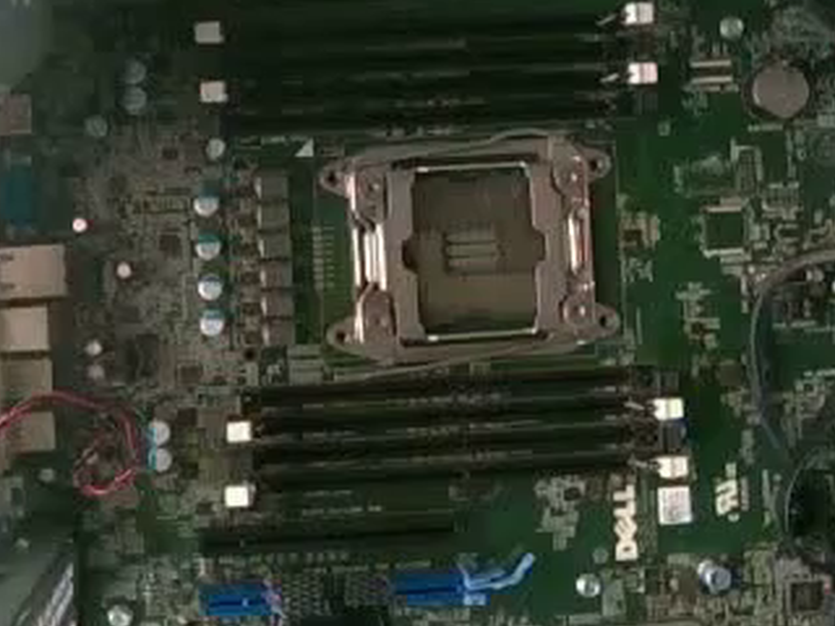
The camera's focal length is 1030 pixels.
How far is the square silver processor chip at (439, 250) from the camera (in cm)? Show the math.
Actual size ≈ 8.2 cm
Endpoints: (357, 254), (591, 243)
Size in the image = √((591 − 357)² + (254 − 243)²) = 234 px
Depth = focal length × actual size / size in the image = 1030 × 8.2 / 234 = 36.1 cm
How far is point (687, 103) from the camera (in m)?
0.366
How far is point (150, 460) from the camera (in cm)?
35.4
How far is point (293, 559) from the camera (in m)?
0.359
